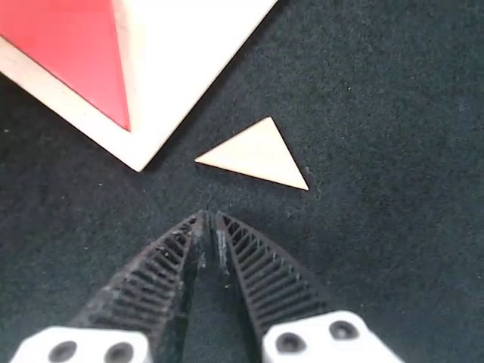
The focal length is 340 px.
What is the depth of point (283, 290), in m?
0.091
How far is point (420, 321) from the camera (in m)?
0.176
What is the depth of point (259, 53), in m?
0.144
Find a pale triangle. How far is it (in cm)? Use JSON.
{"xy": [257, 155], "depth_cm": 14.0}
